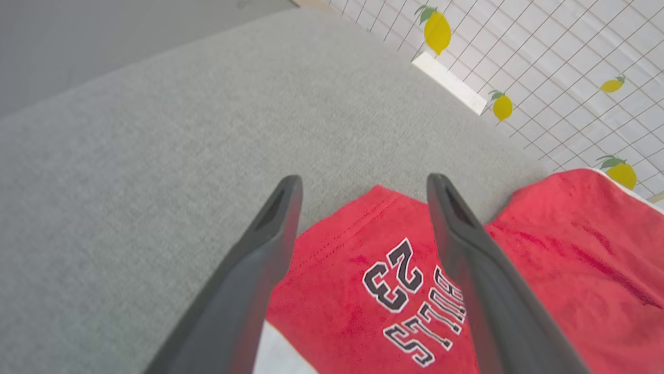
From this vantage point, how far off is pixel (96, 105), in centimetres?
around 23.1 centimetres

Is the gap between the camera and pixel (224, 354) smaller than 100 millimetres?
yes

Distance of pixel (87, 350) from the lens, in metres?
around 0.158 metres

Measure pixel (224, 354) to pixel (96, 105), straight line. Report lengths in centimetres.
around 23.9 centimetres

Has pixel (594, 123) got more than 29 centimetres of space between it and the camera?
yes

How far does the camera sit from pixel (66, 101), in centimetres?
around 22.7 centimetres

